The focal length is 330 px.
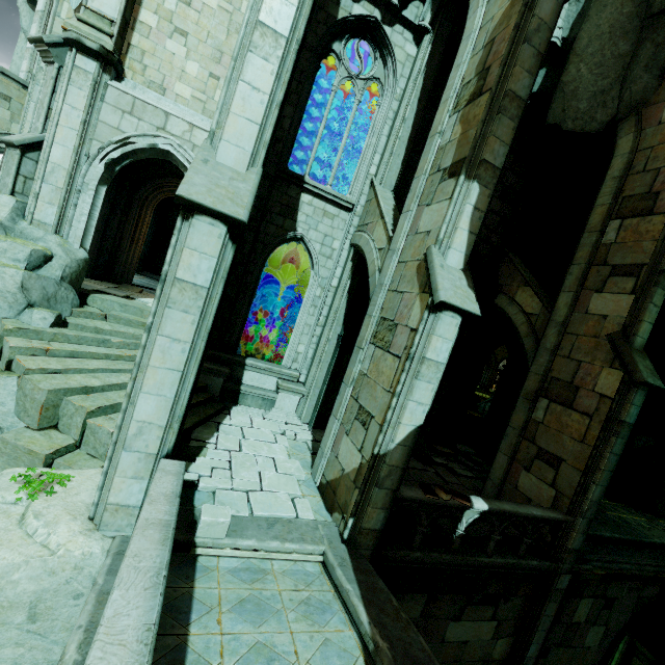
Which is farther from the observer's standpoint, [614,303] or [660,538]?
[660,538]

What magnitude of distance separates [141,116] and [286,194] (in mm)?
4218

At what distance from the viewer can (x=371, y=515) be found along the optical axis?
20.4 ft

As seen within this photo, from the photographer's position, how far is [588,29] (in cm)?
1015

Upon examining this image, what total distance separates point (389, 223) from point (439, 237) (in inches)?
113

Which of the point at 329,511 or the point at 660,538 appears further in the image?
the point at 660,538

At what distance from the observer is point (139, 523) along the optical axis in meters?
3.34

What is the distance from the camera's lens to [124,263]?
1441 cm

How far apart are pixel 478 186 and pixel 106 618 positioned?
7.37 meters

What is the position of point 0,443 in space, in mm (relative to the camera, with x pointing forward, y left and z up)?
(6129, 6119, -2040)

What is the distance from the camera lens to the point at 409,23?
34.9 feet

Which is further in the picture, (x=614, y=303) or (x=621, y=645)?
(x=621, y=645)

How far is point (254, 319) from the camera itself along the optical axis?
19.0 m

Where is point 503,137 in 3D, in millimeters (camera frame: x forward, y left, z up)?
(6105, -3139, 3577)

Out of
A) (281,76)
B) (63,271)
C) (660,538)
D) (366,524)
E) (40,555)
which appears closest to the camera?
(40,555)

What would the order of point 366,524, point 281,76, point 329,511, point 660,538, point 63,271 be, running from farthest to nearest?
point 660,538 → point 63,271 → point 329,511 → point 366,524 → point 281,76

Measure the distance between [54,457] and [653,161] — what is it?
15.6 metres

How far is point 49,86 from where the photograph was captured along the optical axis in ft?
27.7

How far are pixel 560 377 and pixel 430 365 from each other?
229 inches

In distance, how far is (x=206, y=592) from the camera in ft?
15.4

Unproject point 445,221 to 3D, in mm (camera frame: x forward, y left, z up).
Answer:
(6266, -2124, 2085)

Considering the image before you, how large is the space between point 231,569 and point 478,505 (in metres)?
5.09

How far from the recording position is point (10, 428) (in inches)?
262
